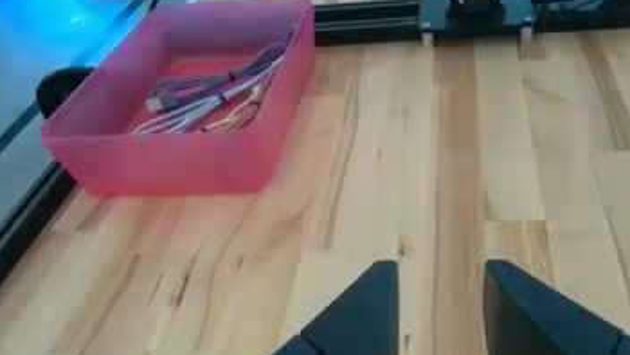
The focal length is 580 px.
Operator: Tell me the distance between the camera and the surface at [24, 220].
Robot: 508 millimetres
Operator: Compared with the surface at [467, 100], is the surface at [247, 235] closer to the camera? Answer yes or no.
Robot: yes
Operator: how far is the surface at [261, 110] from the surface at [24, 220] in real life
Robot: 215 millimetres
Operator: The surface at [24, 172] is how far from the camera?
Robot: 2206 millimetres
